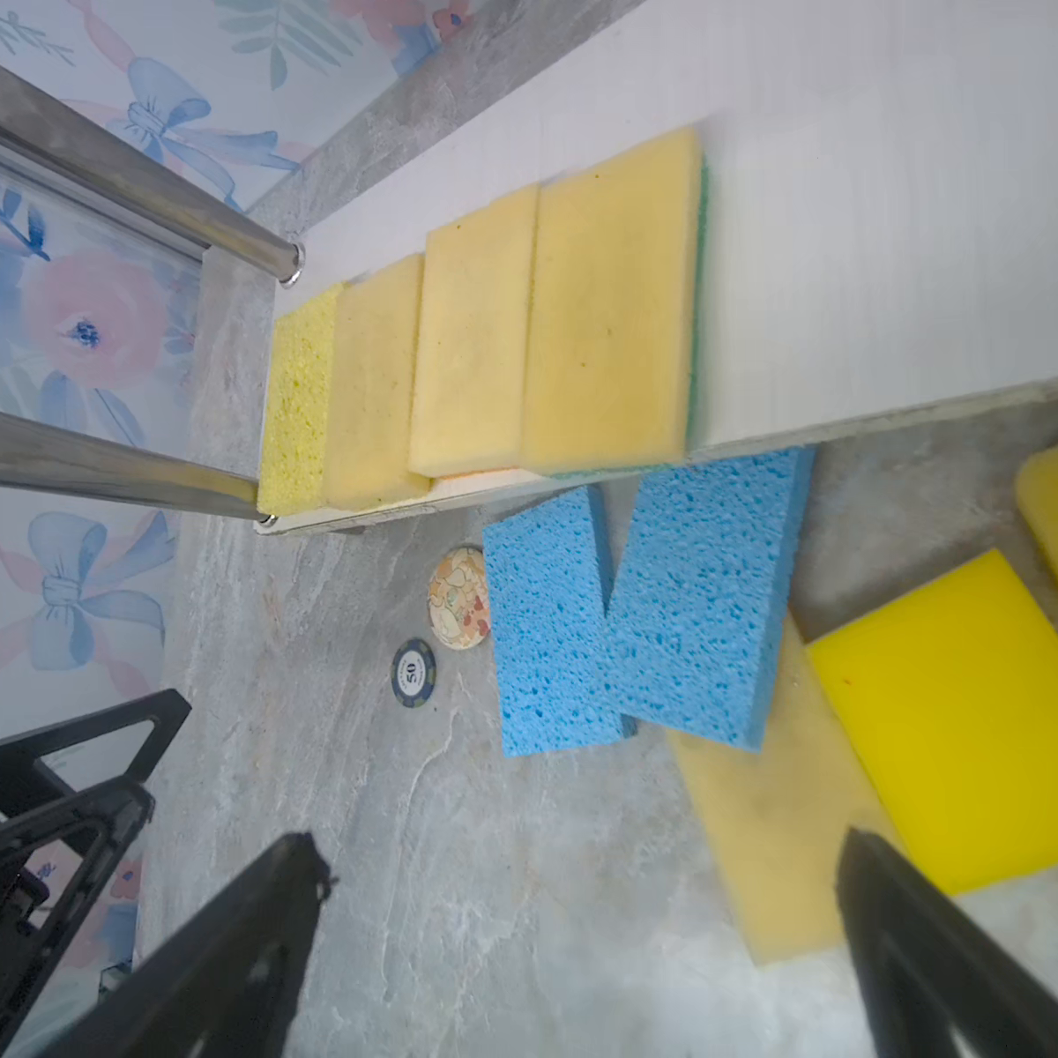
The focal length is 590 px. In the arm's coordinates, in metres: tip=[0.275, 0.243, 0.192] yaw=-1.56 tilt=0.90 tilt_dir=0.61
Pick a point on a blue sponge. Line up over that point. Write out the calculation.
Blue sponge: at (696, 611)
Spot straight below the gripper: (818, 760)
Error right in the image ≈ -0.037 m
Error up in the image ≈ 0.052 m
Image right, in the arm's axes = (cos(yaw), sin(yaw)) = (cos(-1.56), sin(-1.56)) = (0.011, -1.000)
Image up, in the arm's axes = (-sin(yaw), cos(yaw)) = (1.000, 0.011)
Move = error right × image right + error up × image up = -0.037 × (0.011, -1.000) + 0.052 × (1.000, 0.011) = (0.052, 0.038) m
Target = tip + move = (0.275, 0.243) + (0.052, 0.038) = (0.327, 0.281) m
Length of the move = √(0.052² + 0.038²) = 0.064 m
Lined up before moving (within 0.02 m)? 0.064 ≥ 0.02, so no
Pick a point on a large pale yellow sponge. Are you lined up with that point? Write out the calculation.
Large pale yellow sponge: at (620, 214)
Spot straight below the gripper: (818, 760)
Error right in the image ≈ -0.038 m
Error up in the image ≈ 0.190 m
Image right, in the arm's axes = (cos(yaw), sin(yaw)) = (cos(-1.56), sin(-1.56)) = (0.011, -1.000)
Image up, in the arm's axes = (-sin(yaw), cos(yaw)) = (1.000, 0.011)
Move = error right × image right + error up × image up = -0.038 × (0.011, -1.000) + 0.190 × (1.000, 0.011) = (0.190, 0.040) m
Target = tip + move = (0.275, 0.243) + (0.190, 0.040) = (0.465, 0.283) m
Length of the move = √(0.190² + 0.040²) = 0.194 m
Lined up (within 0.02 m)? 0.194 ≥ 0.02, so no
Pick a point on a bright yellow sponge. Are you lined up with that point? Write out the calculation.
Bright yellow sponge: at (1014, 780)
Spot straight below the gripper: (818, 760)
Error right in the image ≈ 0.059 m
Error up in the image ≈ -0.001 m
Image right, in the arm's axes = (cos(yaw), sin(yaw)) = (cos(-1.56), sin(-1.56)) = (0.011, -1.000)
Image up, in the arm's axes = (-sin(yaw), cos(yaw)) = (1.000, 0.011)
Move = error right × image right + error up × image up = 0.059 × (0.011, -1.000) + (-0.001) × (1.000, 0.011) = (0.000, -0.059) m
Target = tip + move = (0.275, 0.243) + (0.000, -0.059) = (0.275, 0.184) m
Length of the move = √(0.000² + (-0.059)²) = 0.059 m
Lined up (within 0.02 m)? 0.059 ≥ 0.02, so no
